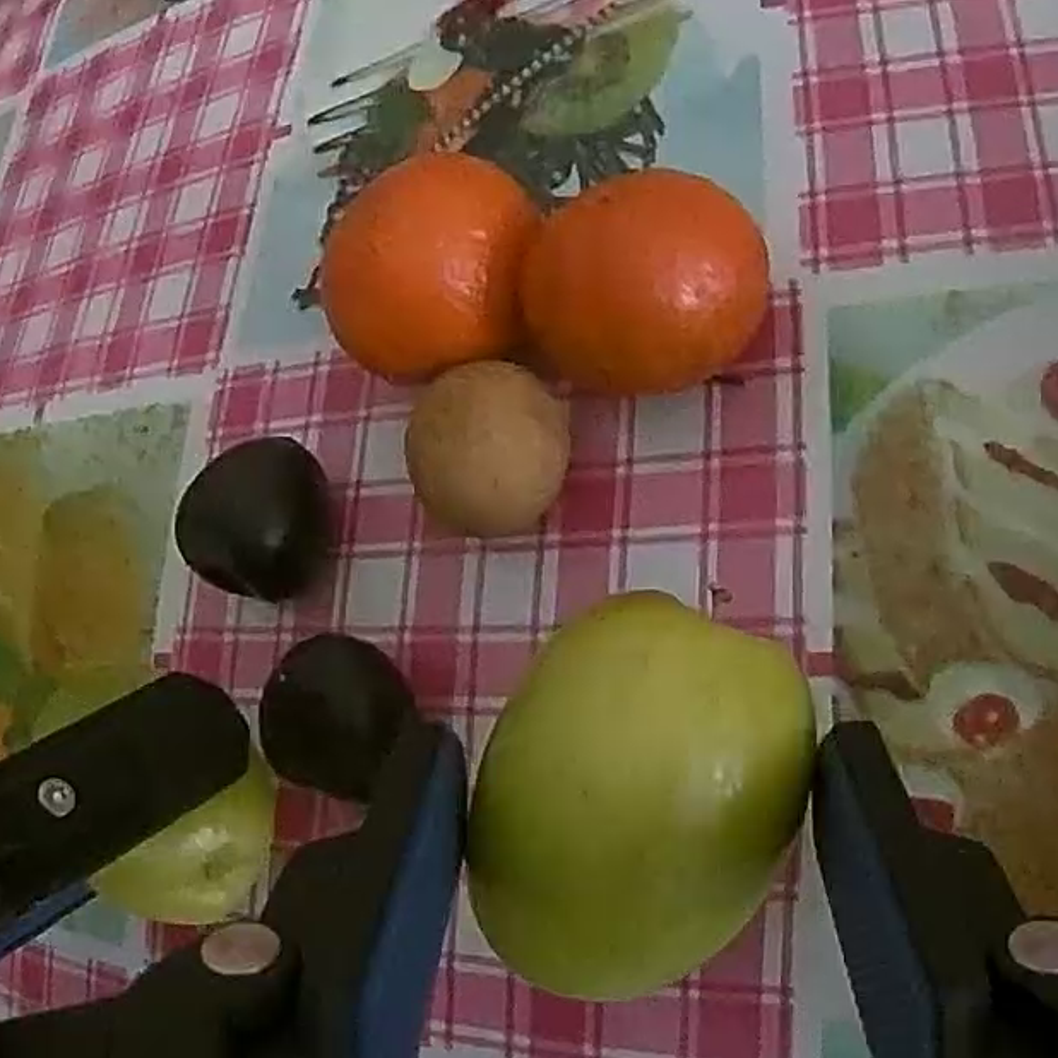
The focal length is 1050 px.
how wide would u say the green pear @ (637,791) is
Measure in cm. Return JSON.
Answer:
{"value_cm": 4}
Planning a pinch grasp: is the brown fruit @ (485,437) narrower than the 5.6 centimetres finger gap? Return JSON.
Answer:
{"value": true}
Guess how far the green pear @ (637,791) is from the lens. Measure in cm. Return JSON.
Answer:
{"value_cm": 11}
